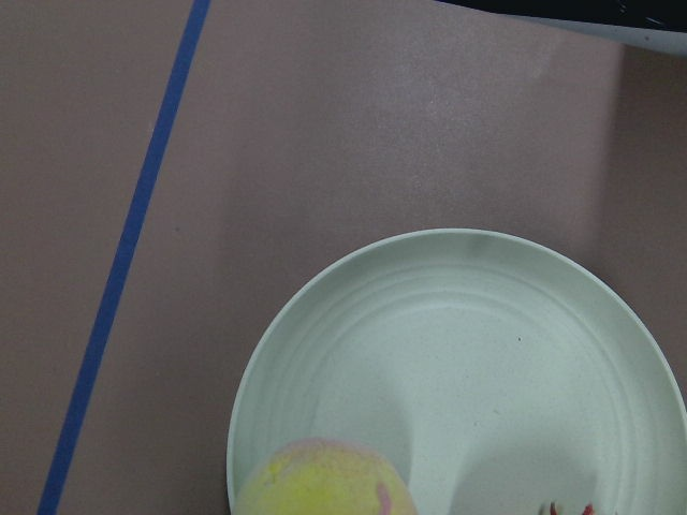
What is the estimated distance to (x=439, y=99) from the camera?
0.961 feet

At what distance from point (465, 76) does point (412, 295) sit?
0.135m

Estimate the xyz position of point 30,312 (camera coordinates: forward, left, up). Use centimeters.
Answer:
(27.9, 17.7, -3.2)

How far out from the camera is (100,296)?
11.03 inches

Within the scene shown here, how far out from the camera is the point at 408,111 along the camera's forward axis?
0.958 feet

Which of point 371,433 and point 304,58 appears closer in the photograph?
point 371,433

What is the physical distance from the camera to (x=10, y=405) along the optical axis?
273 millimetres

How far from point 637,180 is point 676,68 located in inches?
2.98

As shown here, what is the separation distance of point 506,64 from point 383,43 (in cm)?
7.4

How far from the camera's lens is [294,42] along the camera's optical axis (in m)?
0.298

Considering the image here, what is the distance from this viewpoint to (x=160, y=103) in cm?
29.3

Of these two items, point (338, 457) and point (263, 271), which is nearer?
point (338, 457)

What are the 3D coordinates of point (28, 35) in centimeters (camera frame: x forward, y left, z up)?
(29.9, 19.1, 13.4)

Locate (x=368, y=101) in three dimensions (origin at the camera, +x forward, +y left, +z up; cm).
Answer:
(29.3, -1.5, 9.1)

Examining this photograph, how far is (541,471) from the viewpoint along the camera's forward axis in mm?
262

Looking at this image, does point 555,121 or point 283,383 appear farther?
point 555,121

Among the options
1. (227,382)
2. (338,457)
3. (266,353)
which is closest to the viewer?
(338,457)

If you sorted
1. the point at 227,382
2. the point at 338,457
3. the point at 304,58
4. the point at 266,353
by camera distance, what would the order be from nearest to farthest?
1. the point at 338,457
2. the point at 266,353
3. the point at 227,382
4. the point at 304,58

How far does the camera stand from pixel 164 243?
28.3 cm

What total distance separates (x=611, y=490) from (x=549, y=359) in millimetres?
73

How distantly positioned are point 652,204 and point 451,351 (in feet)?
0.477

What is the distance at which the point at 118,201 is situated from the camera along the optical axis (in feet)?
0.940
